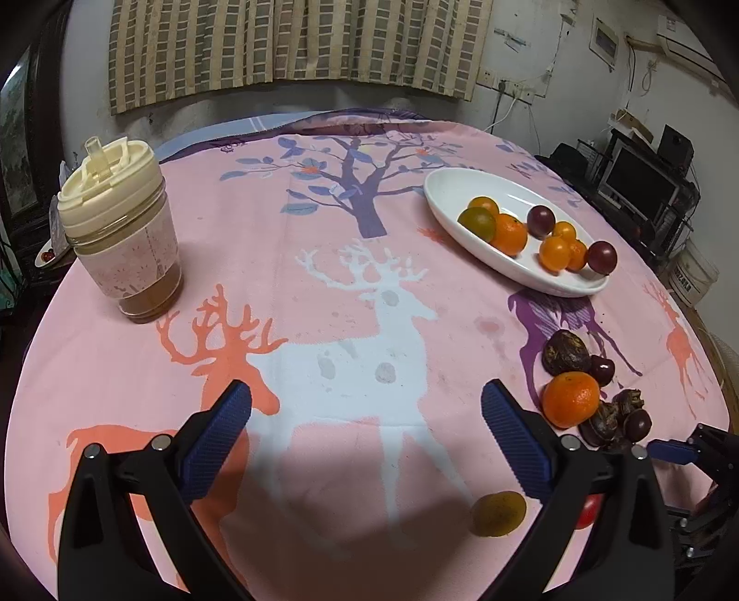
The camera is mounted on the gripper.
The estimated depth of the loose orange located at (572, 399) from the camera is 138 mm.
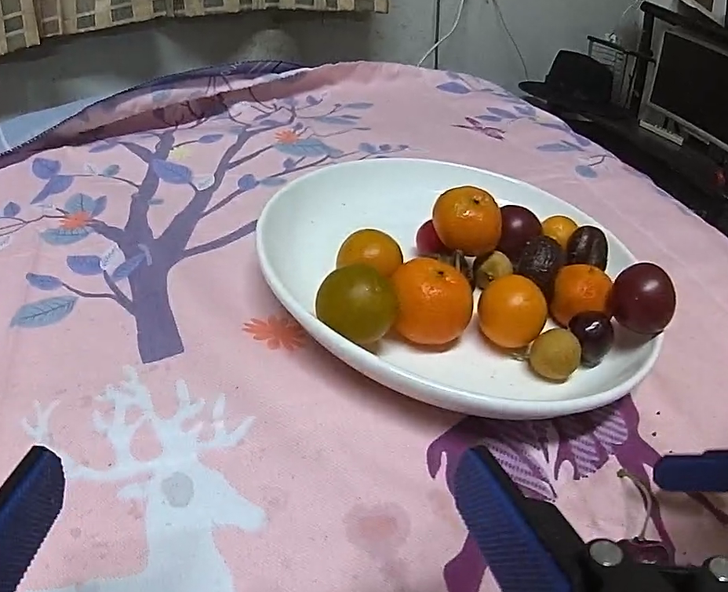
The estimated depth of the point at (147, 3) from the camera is 749 mm.
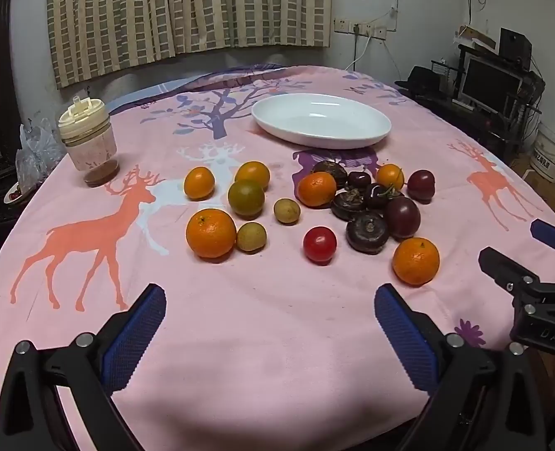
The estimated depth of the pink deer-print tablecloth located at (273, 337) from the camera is 168 mm.
